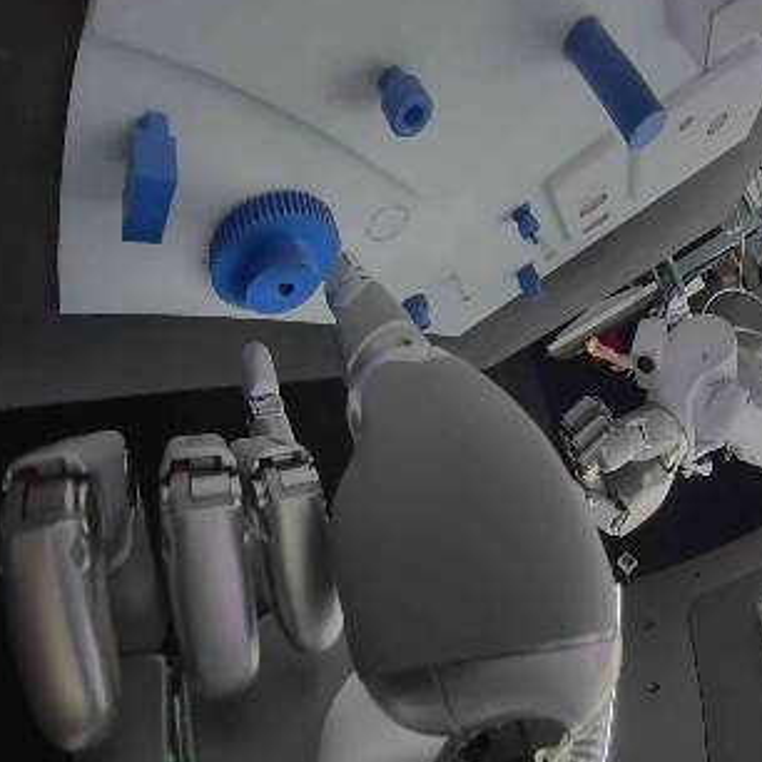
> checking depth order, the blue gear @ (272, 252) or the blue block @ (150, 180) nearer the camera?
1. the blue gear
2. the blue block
2. the blue block
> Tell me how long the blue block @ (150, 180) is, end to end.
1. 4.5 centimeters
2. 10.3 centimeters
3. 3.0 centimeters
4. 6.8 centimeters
3. 3.0 centimeters
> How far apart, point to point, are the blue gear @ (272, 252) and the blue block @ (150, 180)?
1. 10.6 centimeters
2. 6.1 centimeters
2. 6.1 centimeters
